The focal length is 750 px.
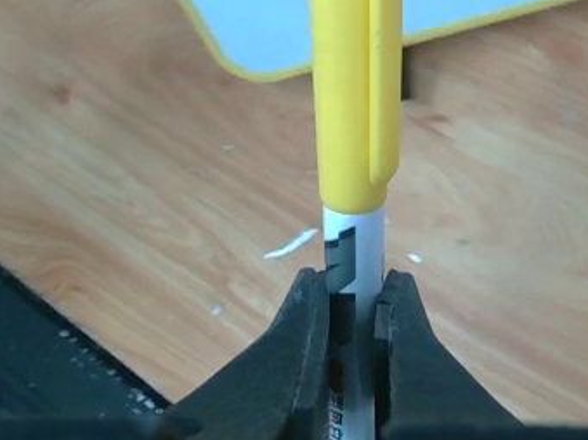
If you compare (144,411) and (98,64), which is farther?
(98,64)

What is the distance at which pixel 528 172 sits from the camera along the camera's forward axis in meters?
0.349

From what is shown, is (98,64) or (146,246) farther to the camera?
(98,64)

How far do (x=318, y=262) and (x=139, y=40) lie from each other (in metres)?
0.197

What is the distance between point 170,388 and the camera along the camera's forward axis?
0.433 metres

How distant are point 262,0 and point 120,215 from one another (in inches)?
6.80

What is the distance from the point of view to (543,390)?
330 millimetres

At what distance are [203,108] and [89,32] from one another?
11.6 centimetres

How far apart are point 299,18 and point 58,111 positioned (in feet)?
0.705

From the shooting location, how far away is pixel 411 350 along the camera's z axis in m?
0.101

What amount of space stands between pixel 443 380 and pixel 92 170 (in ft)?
1.397

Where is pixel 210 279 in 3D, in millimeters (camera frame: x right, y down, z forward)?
(-45, 33, 431)

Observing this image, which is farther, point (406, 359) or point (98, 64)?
point (98, 64)

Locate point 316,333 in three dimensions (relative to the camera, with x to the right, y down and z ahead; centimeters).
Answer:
(0.4, 1.7, 11.1)

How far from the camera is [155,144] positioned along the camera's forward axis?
46.7 centimetres

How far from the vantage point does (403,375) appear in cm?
9.2

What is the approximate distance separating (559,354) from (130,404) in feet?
0.800

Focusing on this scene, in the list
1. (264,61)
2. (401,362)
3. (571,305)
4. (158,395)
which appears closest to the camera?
(401,362)

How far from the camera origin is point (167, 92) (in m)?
0.469

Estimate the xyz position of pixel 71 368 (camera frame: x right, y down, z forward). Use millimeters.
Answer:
(-130, 88, 468)

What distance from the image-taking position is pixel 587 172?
0.335m

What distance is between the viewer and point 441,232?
0.366 metres

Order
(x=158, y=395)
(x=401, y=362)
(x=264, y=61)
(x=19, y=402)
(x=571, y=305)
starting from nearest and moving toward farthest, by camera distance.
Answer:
(x=401, y=362), (x=571, y=305), (x=264, y=61), (x=158, y=395), (x=19, y=402)
